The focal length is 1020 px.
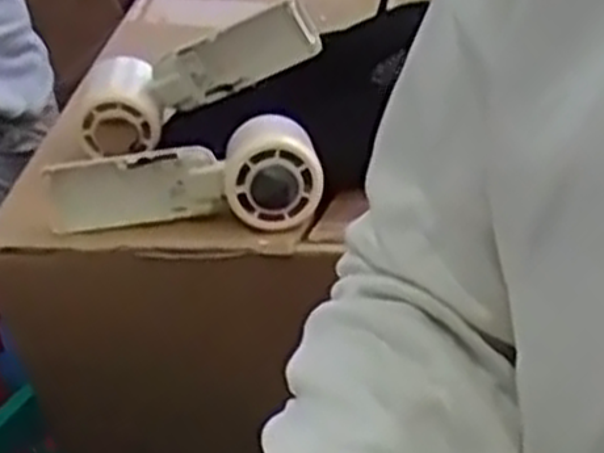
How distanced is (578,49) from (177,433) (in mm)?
539

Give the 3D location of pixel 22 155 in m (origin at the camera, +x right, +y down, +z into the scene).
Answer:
(-0.286, -0.073, 1.038)

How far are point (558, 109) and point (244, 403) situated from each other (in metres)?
0.481

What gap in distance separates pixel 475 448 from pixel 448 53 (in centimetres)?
13.7

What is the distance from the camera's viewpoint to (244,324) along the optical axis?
0.667 m

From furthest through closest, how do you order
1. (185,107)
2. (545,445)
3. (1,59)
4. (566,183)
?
1. (1,59)
2. (185,107)
3. (545,445)
4. (566,183)

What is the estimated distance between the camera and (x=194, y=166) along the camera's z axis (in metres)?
0.603

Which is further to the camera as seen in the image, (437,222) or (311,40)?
(311,40)

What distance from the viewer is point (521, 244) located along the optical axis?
12.42 inches

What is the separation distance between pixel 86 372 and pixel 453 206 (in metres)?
0.406

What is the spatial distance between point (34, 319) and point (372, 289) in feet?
1.110

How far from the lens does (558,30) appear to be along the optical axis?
10.85 inches

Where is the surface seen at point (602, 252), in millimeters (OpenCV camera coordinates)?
(79, 7, 276)

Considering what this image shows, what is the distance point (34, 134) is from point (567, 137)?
2.773ft

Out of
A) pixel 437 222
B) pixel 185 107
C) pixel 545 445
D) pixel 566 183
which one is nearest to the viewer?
pixel 566 183

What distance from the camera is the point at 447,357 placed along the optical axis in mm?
377

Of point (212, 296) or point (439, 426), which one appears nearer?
point (439, 426)

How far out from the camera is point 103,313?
0.646 metres

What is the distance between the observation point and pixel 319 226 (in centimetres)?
61.2

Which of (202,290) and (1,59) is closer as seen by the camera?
(202,290)

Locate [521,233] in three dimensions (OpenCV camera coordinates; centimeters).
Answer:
(6.6, 0.2, 31.3)

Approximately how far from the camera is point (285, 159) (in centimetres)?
58.1

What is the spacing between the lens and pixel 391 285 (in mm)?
397
